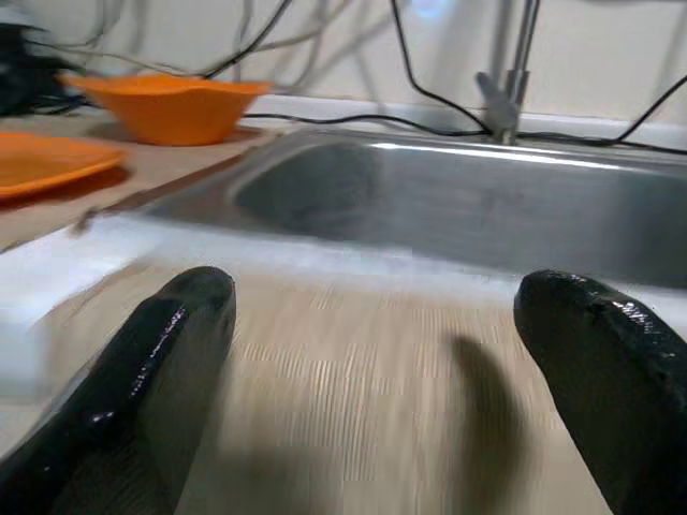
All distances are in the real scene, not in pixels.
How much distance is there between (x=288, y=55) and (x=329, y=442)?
62.4cm

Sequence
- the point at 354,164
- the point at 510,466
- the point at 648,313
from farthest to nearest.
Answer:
the point at 354,164 → the point at 510,466 → the point at 648,313

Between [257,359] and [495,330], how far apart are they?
71 mm

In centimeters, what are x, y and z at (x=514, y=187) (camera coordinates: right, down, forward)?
(21.5, -8.3, 54.2)

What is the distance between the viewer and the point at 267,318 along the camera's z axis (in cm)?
13.2

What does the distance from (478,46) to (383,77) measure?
13.4cm

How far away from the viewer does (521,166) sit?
0.53 metres

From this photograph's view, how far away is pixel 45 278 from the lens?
156 millimetres

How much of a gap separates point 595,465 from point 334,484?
0.07 metres

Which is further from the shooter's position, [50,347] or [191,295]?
[50,347]

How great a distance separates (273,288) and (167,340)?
3.21 inches

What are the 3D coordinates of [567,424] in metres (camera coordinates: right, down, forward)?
(0.044, 0.034, 0.085)

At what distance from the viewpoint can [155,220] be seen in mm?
211

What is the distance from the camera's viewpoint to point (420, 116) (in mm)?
624

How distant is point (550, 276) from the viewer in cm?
9.2

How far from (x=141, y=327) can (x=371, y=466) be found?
0.07m

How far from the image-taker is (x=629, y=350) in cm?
6.7

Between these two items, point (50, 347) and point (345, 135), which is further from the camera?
point (345, 135)

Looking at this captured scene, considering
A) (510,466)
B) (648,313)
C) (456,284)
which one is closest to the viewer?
(648,313)

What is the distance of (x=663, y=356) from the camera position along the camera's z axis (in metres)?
0.06

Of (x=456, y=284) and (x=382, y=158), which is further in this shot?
(x=382, y=158)

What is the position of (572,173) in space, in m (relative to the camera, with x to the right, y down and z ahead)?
(0.278, -0.097, 0.522)

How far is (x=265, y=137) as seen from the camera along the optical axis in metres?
0.51
